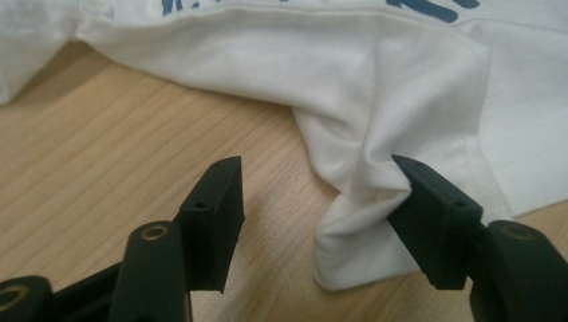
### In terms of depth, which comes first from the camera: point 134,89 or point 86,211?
point 86,211

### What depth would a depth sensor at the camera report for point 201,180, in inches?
about 3.3 inches

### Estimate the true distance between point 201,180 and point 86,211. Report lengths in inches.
about 2.9 inches

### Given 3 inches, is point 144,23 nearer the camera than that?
nope

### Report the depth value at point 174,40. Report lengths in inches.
about 5.0 inches

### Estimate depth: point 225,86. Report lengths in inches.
about 4.9 inches

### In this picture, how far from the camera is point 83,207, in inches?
about 4.9 inches

